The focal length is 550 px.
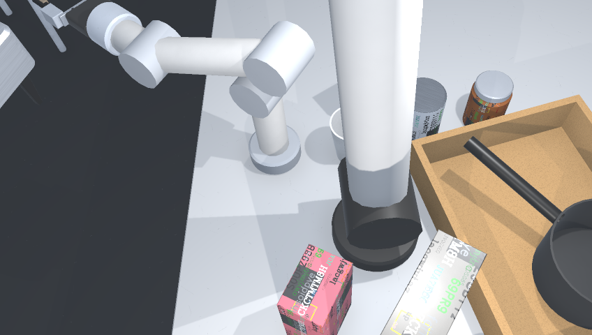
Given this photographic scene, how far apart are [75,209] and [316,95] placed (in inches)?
46.19

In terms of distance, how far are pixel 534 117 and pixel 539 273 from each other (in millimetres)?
269

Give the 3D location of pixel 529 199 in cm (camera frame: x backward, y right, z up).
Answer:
(-80.4, 34.3, -4.8)

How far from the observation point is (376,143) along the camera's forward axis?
0.60m

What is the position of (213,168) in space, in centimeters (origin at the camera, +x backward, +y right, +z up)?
(-98.8, -14.9, -0.2)

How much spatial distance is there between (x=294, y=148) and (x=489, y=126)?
1.080 feet

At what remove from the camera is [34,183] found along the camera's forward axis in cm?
194.0

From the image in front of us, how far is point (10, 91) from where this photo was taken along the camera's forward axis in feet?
1.70

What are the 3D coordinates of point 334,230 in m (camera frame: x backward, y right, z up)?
(-0.871, 0.062, -0.100)

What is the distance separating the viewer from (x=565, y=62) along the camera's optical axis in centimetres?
105.5

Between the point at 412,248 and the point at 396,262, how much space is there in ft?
0.12

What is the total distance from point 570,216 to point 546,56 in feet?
1.25

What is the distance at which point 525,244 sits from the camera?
869 millimetres

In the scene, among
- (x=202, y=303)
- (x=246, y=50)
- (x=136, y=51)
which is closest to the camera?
(x=246, y=50)

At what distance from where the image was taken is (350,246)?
33.62 inches

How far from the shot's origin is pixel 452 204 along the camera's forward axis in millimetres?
914

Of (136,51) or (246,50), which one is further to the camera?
(136,51)

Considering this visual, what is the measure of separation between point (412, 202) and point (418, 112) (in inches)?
7.79

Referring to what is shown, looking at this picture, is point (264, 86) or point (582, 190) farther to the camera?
point (582, 190)

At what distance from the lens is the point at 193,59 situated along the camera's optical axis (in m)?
0.78

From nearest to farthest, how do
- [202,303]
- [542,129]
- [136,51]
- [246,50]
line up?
1. [246,50]
2. [136,51]
3. [202,303]
4. [542,129]

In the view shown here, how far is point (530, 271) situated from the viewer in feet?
2.77

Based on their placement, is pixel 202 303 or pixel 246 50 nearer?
pixel 246 50
